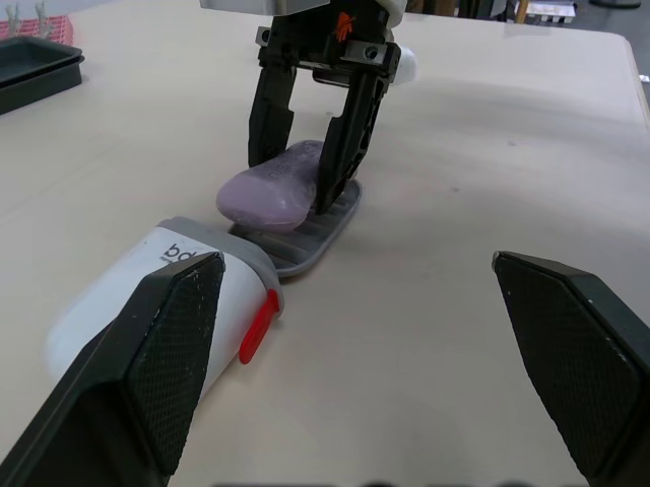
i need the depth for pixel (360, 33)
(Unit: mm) 184
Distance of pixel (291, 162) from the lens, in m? 0.210
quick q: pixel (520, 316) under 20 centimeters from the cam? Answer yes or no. yes
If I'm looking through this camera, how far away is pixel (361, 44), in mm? 182
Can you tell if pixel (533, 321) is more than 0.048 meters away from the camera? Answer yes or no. yes
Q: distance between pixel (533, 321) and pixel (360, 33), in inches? 6.1
